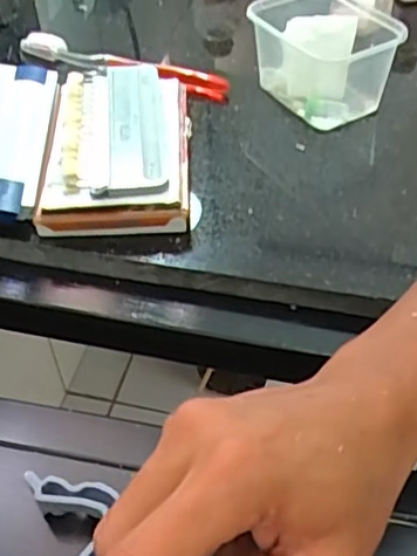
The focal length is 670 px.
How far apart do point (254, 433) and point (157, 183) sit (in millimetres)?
230

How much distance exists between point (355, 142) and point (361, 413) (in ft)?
0.950

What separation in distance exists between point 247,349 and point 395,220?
5.08 inches

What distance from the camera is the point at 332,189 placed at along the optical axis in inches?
17.99

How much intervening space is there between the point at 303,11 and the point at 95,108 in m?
0.189

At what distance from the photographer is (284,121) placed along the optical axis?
518 millimetres

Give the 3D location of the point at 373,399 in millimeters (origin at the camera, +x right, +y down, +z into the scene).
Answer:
(66, 49, 266)

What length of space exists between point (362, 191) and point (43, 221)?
0.207 meters

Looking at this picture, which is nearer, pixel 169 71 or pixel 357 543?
pixel 357 543

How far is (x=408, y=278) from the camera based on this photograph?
1.313 ft

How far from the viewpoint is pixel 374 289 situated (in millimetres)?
392

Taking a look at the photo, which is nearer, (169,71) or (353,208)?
(353,208)

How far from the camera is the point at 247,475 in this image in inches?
8.32

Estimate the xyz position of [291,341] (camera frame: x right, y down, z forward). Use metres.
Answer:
(0.052, 0.040, 0.425)

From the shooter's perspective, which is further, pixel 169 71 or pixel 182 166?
pixel 169 71

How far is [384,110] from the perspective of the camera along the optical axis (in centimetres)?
52.2

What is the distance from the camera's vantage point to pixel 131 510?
0.232m

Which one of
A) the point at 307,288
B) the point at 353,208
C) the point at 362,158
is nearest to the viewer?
the point at 307,288

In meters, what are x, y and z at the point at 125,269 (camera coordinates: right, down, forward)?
(-0.052, -0.005, 0.423)

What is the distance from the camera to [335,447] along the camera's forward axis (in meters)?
0.236

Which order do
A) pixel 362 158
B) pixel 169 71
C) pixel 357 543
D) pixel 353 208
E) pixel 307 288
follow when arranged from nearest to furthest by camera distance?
1. pixel 357 543
2. pixel 307 288
3. pixel 353 208
4. pixel 362 158
5. pixel 169 71

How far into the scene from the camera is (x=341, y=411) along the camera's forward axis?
0.842ft

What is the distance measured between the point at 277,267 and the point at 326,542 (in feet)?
0.664
